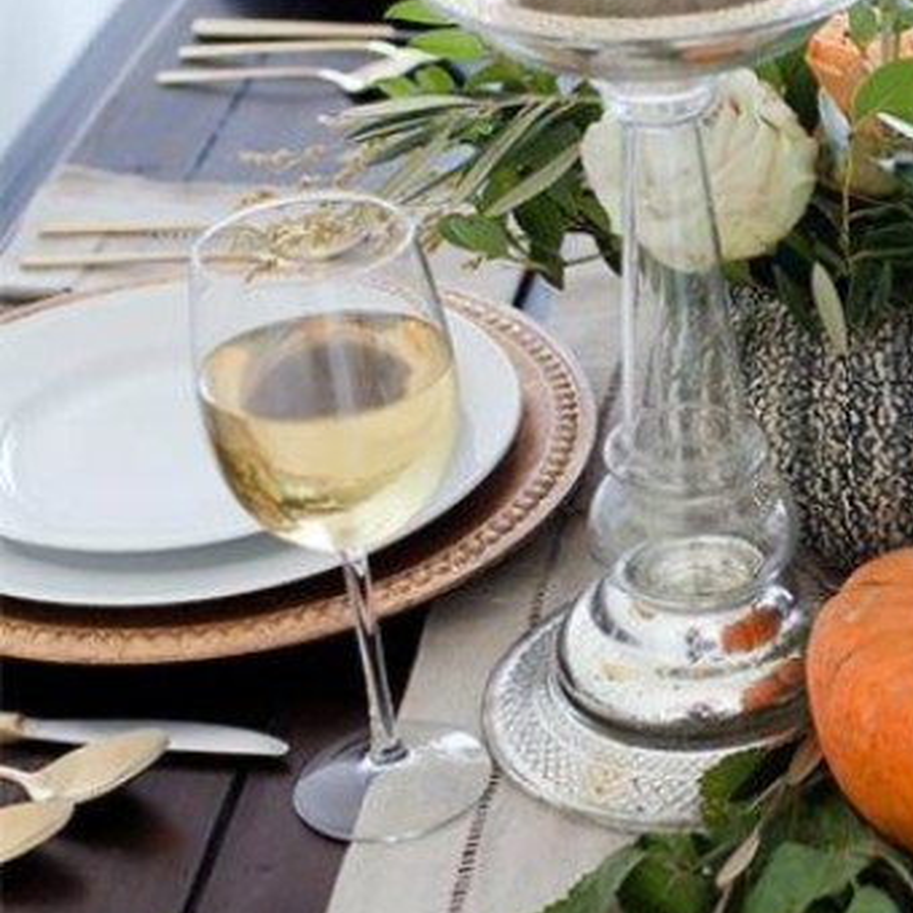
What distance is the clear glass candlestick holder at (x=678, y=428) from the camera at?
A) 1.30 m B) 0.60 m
A)
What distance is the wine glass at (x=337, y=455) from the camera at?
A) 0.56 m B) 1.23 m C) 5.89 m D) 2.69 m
B)
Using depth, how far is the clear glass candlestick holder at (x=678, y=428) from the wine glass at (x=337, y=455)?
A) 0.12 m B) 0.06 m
A)
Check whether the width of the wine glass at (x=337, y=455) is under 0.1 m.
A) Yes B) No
A)
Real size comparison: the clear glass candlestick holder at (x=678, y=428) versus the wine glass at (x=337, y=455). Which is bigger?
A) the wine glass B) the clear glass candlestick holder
B)
